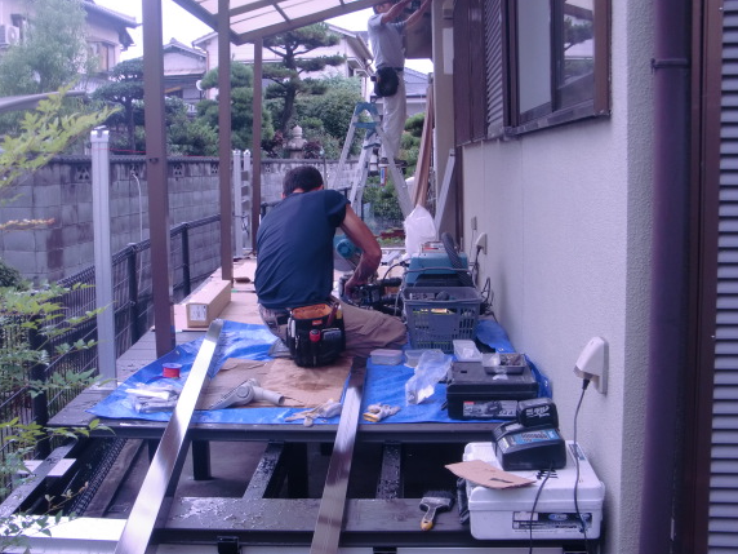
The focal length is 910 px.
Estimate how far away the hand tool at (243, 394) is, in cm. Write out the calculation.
Opposite edges: (211, 406), (284, 402)
True span across the line of sight ≈ 27.3 cm
Span in the image = √((284 − 211)² + (406 − 402)²) = 73 px
Distance = focal length × true span ÷ span in the image = 910 × 27.3 ÷ 73 = 340.3 cm
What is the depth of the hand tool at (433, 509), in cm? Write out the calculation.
Opposite edges: (452, 494), (420, 528)
True span across the line of sight ≈ 11.8 cm
Span in the image = √((452 − 420)² + (528 − 494)²) = 47 px
Distance = focal length × true span ÷ span in the image = 910 × 11.8 ÷ 47 = 228.5 cm
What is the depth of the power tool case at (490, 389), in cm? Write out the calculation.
Opposite edges: (446, 389), (539, 389)
True span across the line of sight ≈ 33.4 cm
Span in the image = 539 − 446 = 93 px
Distance = focal length × true span ÷ span in the image = 910 × 33.4 ÷ 93 = 326.8 cm
